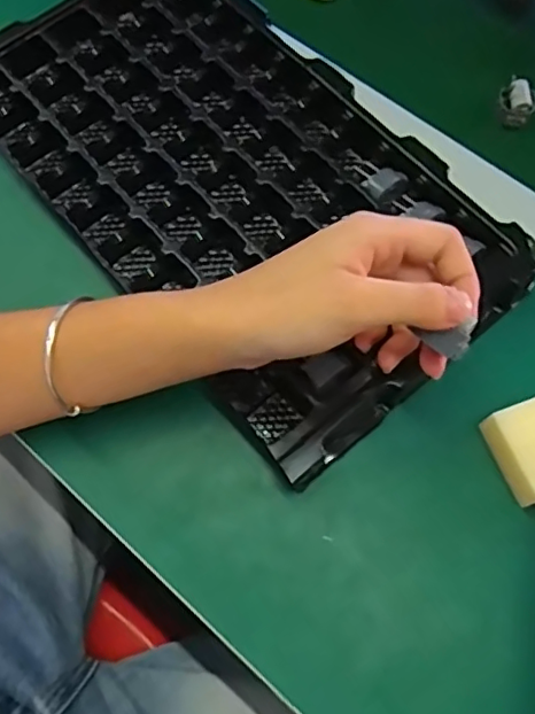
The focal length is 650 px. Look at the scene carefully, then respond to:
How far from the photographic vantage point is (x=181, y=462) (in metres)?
0.36

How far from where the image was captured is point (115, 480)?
35.4cm

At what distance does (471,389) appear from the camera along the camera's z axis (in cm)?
38.2

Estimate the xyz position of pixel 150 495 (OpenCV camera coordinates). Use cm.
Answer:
(-6.5, 7.7, 35.5)

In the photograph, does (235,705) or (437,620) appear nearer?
(437,620)

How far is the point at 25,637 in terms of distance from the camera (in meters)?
0.43

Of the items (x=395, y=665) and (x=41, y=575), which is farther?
(x=41, y=575)

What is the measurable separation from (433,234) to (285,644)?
219 mm

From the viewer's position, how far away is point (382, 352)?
13.50 inches

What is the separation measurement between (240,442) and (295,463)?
4.3 cm

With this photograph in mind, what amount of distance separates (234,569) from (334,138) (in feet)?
0.91

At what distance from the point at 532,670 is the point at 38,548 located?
0.33 m

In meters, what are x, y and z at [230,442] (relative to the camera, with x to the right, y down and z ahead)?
(-0.022, 0.049, 0.368)

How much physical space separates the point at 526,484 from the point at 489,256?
0.13m

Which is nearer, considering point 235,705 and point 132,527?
point 132,527

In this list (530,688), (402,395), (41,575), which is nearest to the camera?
(530,688)

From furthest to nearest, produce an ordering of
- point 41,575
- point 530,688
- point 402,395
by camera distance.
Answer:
point 41,575 → point 402,395 → point 530,688

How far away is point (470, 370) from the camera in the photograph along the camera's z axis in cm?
38.8

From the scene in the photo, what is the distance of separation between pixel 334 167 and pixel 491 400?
0.555 ft

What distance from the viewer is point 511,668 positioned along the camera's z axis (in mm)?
326

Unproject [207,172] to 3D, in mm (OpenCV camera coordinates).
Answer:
(-40, -121, 420)

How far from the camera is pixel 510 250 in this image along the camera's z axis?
0.39 m

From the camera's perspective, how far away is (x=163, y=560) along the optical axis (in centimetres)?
34.6
